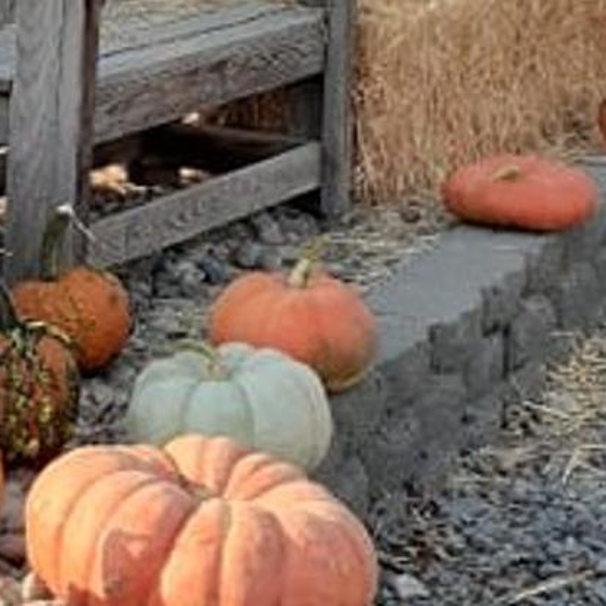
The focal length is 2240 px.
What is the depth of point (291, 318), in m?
4.23
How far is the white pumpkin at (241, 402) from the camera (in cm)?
368.2
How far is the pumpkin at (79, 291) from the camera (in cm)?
425.8
